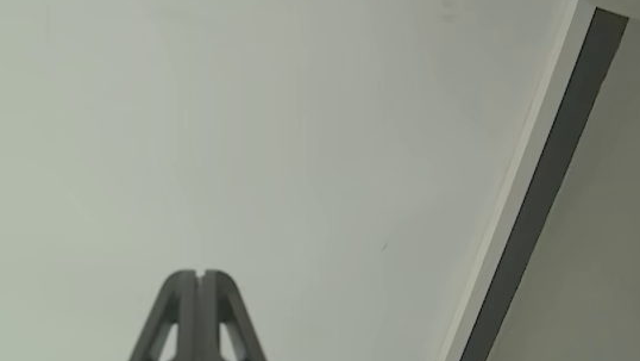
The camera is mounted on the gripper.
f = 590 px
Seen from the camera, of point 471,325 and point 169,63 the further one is point 471,325.
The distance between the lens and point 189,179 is 26.0 inches.
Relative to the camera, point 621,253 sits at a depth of 27.0 inches.
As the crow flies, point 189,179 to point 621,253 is 18.7 inches.
